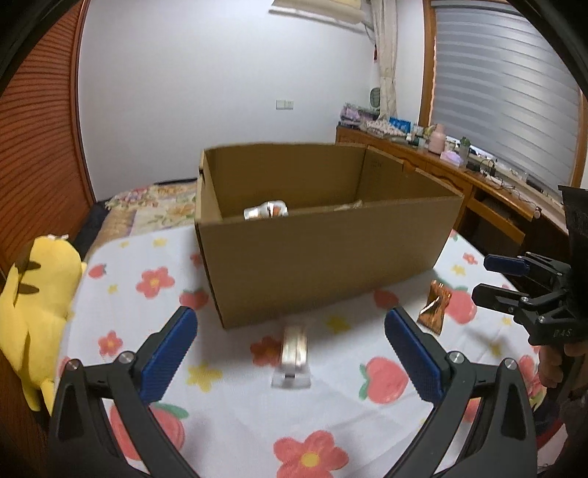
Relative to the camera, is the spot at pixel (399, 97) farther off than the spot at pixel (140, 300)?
yes
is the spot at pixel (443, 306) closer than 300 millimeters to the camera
yes
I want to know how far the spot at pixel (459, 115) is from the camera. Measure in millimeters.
1228 millimeters
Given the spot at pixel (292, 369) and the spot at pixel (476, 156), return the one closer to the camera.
the spot at pixel (292, 369)
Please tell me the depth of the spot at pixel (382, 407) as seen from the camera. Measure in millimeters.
145 millimeters
